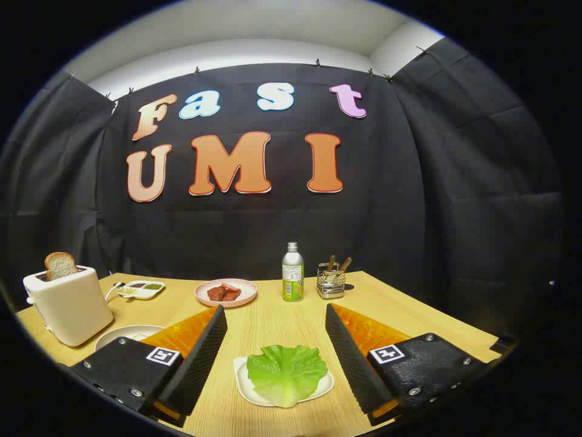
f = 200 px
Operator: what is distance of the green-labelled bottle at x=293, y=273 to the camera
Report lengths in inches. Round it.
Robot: 21
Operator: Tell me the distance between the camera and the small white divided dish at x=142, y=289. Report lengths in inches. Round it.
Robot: 20
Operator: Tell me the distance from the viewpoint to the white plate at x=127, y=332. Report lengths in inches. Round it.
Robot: 9
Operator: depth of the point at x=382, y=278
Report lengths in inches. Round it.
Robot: 34
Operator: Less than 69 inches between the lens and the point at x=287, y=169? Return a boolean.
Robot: True
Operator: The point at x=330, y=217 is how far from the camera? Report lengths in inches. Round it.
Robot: 34
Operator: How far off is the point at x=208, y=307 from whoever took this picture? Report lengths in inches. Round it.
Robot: 19
